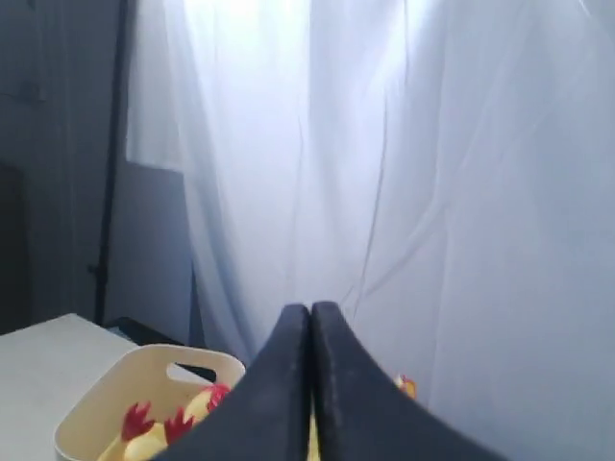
1. If I'm looking through this camera, how far away is the spot at (x=515, y=152) (mm)? Reply in plain English.
About 671 millimetres.
2. Need depth of the spot at (x=320, y=205) from the camera. Give it in mm. Reply in plain English.
Looks like 858 millimetres.
3. Given the spot at (x=187, y=369) and the spot at (x=211, y=337), return the one farther from the camera. Reply in plain English.
The spot at (x=211, y=337), it's more distant.
4. What distance separates the spot at (x=28, y=24) from the spot at (x=260, y=359) (mm)? Reply in plain English.
Roughly 2012 millimetres in a straight line.
5. What's the distance from my viewpoint to the spot at (x=260, y=359) (mm)? Reply in plain English.
It's 89 millimetres away.
6. Guess how far the spot at (x=28, y=24) is from the lens. Give it in mm. Reply in plain English.
1704 millimetres or so.
7. Where along the depth axis is the spot at (x=492, y=276), counting from the camera (mm)? Reply in plain English.
It's roughly 711 millimetres from the lens.
